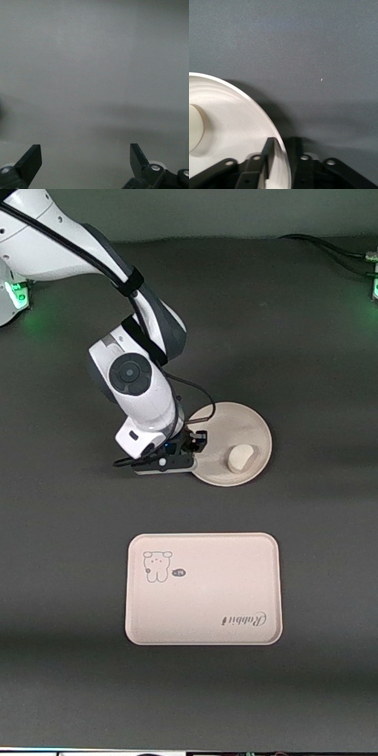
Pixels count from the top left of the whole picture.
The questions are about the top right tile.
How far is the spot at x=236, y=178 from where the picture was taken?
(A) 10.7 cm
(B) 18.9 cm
(A) 10.7 cm
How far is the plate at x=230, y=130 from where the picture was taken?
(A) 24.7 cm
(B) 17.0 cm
(B) 17.0 cm
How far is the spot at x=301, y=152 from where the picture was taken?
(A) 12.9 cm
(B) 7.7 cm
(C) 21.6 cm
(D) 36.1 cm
(A) 12.9 cm
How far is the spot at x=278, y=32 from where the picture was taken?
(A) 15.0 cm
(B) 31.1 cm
(A) 15.0 cm
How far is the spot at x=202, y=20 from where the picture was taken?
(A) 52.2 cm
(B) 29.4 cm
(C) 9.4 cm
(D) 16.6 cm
(D) 16.6 cm
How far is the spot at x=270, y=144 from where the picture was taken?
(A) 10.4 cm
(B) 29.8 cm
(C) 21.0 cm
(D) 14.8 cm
(D) 14.8 cm
